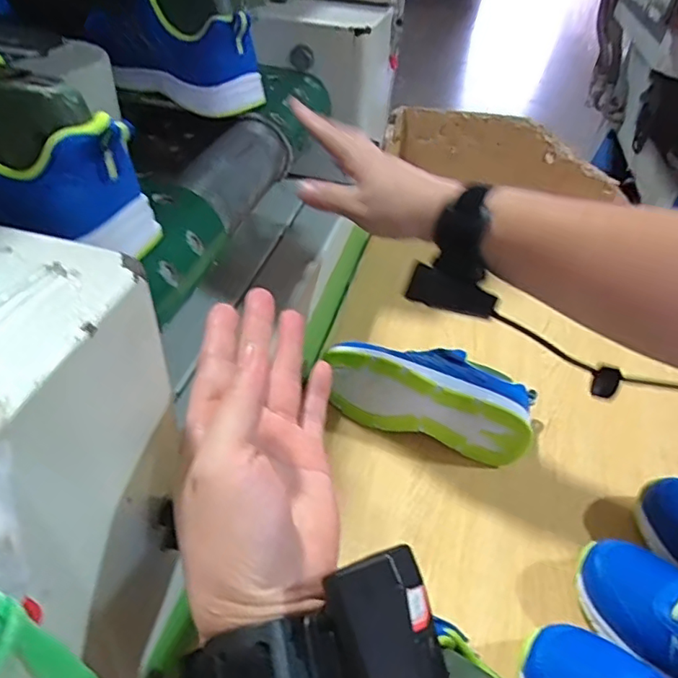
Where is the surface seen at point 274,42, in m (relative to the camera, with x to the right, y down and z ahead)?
(-0.066, -0.303, 0.566)

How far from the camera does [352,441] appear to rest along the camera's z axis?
52.6 cm

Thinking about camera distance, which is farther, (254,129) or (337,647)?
(254,129)

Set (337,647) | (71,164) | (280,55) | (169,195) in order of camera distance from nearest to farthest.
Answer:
(337,647) → (71,164) → (169,195) → (280,55)

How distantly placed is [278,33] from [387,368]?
354 millimetres

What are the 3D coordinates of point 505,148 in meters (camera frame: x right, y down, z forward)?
(0.264, -0.303, 0.876)

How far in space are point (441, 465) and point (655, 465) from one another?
21.4cm

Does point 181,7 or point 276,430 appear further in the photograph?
point 181,7

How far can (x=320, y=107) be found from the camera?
1.815 feet

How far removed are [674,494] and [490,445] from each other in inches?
6.02

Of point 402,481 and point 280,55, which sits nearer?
point 402,481

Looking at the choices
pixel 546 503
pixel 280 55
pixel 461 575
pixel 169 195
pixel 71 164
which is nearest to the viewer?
pixel 71 164

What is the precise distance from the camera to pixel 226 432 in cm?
22.5

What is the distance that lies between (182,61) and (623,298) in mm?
382

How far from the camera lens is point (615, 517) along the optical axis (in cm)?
47.3

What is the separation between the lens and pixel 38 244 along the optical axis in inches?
8.74

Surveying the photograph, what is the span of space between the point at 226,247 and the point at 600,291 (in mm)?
323

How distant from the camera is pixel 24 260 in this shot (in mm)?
213

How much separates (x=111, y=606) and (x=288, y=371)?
136 mm

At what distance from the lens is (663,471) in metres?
0.536

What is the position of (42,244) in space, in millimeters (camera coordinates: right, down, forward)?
(-119, -38, 222)

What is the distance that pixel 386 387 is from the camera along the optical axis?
0.509 m

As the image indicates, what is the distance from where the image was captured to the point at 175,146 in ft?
1.888
